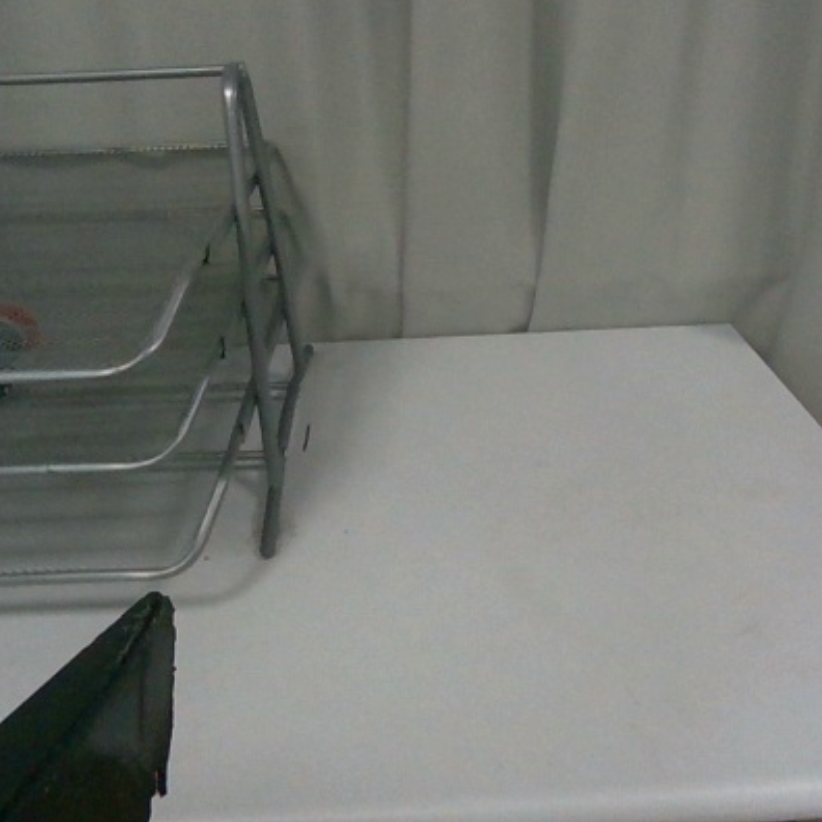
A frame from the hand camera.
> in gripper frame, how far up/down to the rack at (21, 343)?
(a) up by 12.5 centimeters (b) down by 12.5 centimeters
b
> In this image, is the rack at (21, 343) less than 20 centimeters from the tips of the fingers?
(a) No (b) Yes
a
